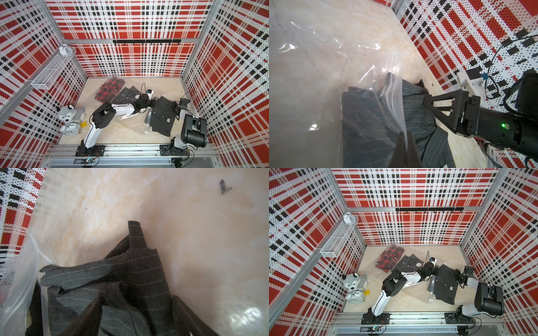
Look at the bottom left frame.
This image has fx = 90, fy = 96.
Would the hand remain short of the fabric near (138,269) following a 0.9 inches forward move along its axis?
no
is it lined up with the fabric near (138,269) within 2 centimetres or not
no
